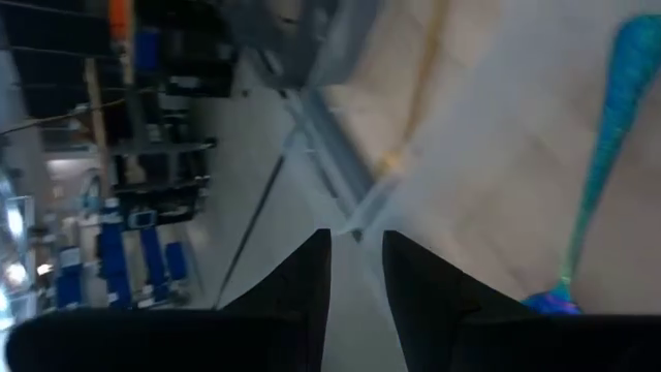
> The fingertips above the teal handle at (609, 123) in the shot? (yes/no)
no
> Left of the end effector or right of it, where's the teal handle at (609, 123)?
right
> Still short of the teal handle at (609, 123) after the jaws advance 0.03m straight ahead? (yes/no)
yes
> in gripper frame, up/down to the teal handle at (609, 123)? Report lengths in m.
0.030m up
